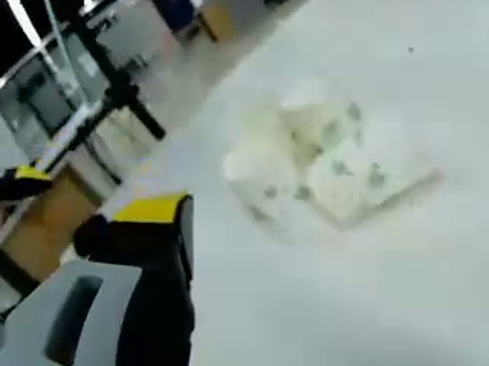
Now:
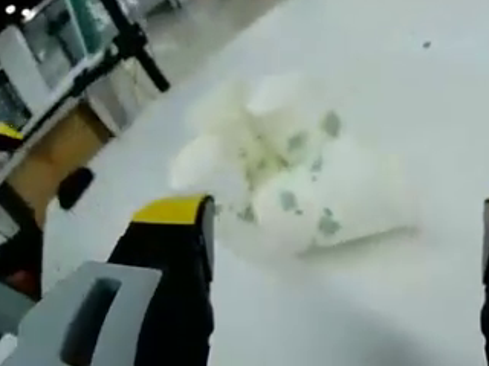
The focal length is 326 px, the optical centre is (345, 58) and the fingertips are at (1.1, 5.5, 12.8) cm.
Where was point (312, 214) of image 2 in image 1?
[361, 172]
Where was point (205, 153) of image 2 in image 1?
[257, 148]
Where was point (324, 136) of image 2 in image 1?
[352, 120]
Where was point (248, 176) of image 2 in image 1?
[295, 160]
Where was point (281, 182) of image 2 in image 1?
[329, 155]
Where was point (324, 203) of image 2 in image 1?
[371, 161]
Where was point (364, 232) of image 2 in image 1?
[405, 182]
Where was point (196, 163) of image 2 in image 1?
[251, 158]
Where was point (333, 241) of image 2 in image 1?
[381, 195]
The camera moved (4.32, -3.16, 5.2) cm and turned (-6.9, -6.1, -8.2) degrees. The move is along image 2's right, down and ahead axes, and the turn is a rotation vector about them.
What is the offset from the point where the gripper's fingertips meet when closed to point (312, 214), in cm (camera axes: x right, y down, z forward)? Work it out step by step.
Same point in image 1: (361, 172)
Lens distortion: too large to triangulate
Depth by eye ≈ 16.2 cm
Right of the camera ≈ -1.8 cm
Down from the camera ≈ 8.5 cm
From the fingertips = (right, down, depth) - fingertips = (-1.8, 8.5, 16.2) - (1.1, 5.5, 12.8) = (-2.9, 3.0, 3.4) cm
Between the fingers? no
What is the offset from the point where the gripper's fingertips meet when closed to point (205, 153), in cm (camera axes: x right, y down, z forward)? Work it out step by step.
Same point in image 1: (257, 148)
Lens distortion: too large to triangulate
Depth by eye ≈ 19.3 cm
Right of the camera ≈ -9.2 cm
Down from the camera ≈ 6.2 cm
From the fingertips = (right, down, depth) - fingertips = (-9.2, 6.2, 19.3) - (1.1, 5.5, 12.8) = (-10.3, 0.7, 6.5) cm
Between the fingers? no
